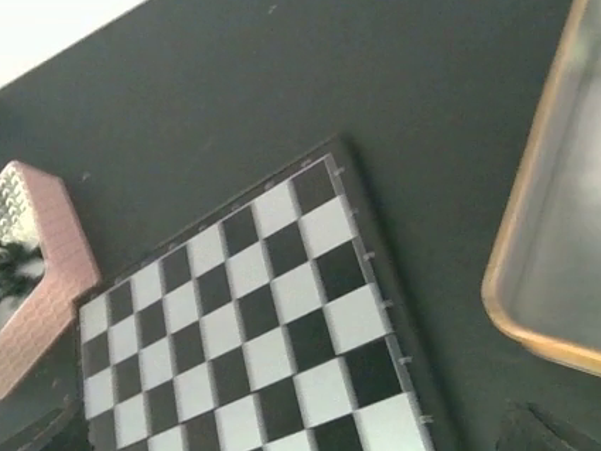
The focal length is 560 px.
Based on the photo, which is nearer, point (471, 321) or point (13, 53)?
point (471, 321)

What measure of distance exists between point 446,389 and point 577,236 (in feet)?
0.336

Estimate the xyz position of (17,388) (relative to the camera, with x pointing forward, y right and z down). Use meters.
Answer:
(0.506, -0.268, 0.154)

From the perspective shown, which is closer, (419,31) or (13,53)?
(419,31)

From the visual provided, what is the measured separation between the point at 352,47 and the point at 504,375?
252mm

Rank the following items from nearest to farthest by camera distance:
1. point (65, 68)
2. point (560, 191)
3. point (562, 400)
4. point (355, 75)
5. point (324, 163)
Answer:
1. point (562, 400)
2. point (560, 191)
3. point (324, 163)
4. point (355, 75)
5. point (65, 68)

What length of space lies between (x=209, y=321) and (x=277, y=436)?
0.312ft

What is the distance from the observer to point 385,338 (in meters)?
0.305

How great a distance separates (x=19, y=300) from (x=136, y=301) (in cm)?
19.7

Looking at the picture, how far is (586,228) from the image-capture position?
0.921ft

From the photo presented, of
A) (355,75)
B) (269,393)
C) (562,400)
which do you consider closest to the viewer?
(562,400)

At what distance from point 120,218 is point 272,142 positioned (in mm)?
171

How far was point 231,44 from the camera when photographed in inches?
19.39

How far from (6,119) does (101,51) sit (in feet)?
0.632

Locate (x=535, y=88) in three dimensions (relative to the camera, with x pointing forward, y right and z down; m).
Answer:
(0.322, 0.134, -0.078)

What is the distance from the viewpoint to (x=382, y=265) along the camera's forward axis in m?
0.321

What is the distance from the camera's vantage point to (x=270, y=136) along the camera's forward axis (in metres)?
0.426

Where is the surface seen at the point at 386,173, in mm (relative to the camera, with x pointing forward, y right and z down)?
(357, 55, -33)

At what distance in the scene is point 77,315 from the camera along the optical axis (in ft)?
1.515

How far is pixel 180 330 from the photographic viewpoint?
0.391 meters

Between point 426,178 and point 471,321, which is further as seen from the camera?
point 426,178

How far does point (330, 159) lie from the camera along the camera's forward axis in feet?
1.205

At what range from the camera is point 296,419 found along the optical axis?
31.7 centimetres
